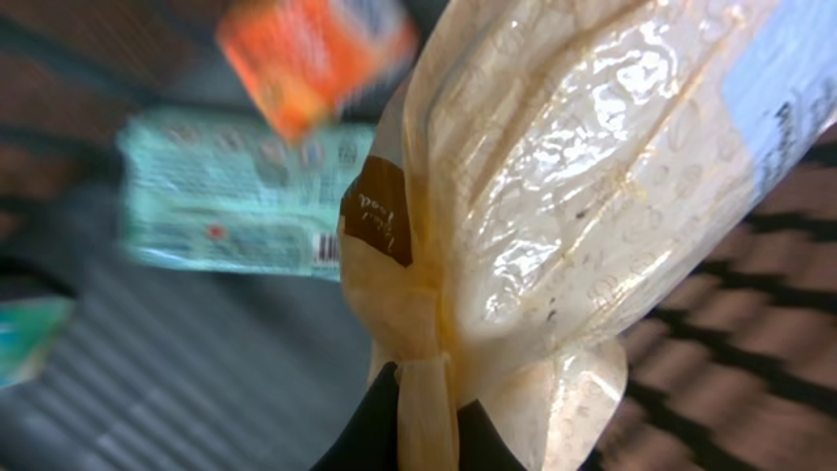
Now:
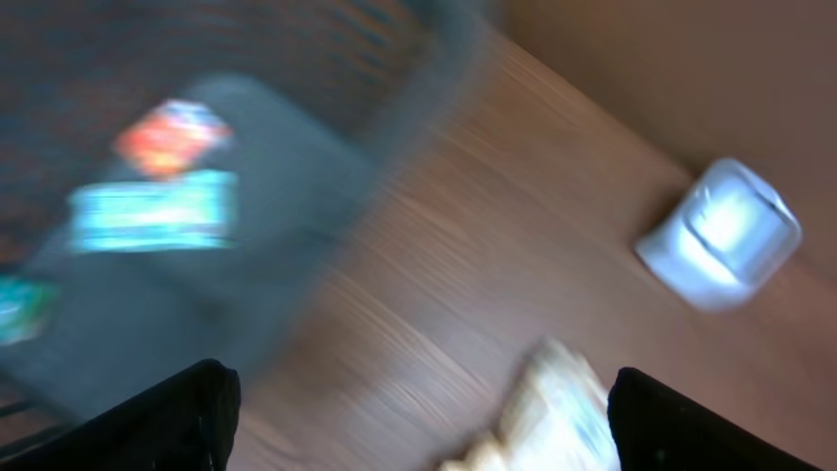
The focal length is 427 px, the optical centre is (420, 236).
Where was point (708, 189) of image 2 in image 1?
out of view
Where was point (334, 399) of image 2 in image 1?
out of view
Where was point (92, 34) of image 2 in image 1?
out of view
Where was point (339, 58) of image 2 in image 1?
out of view
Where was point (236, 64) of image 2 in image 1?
out of view
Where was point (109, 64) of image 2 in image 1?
out of view
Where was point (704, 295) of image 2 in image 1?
out of view
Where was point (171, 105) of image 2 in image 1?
out of view
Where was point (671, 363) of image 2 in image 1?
out of view
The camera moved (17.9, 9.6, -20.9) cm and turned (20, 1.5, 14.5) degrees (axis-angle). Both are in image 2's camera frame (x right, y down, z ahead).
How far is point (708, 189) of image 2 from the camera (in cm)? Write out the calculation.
Same point in image 1: out of view, so can't triangulate
Estimated depth ≈ 46.5 cm
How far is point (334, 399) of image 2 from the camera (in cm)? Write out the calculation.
Same point in image 1: out of view, so can't triangulate
Estimated depth ≈ 42.8 cm
